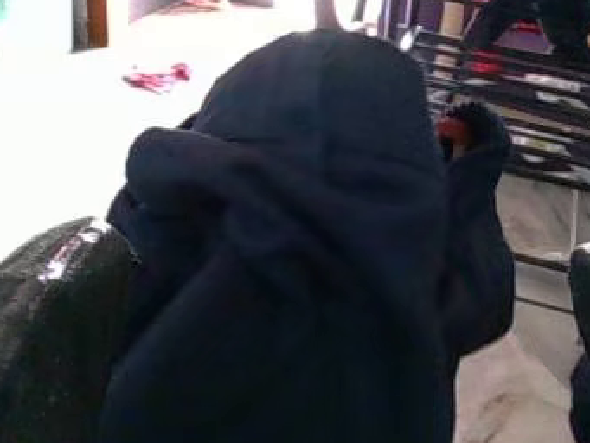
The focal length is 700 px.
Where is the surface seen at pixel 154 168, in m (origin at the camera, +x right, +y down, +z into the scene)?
(-0.044, -0.016, 0.220)

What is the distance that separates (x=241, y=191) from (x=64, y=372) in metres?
0.131

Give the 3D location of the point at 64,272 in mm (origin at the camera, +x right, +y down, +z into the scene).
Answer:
(-26, 6, 79)

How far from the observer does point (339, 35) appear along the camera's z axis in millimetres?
224

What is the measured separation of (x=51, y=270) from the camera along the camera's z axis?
0.257 ft

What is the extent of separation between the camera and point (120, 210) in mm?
235

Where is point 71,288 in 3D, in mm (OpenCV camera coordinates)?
(-25, 8, 79)

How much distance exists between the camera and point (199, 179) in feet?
0.687

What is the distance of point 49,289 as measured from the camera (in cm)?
7.5

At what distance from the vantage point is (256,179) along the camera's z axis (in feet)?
0.669

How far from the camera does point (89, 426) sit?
0.281 ft

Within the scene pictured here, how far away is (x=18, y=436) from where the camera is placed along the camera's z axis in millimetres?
65

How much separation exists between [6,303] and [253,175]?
0.443ft

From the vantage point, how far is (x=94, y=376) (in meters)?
0.087
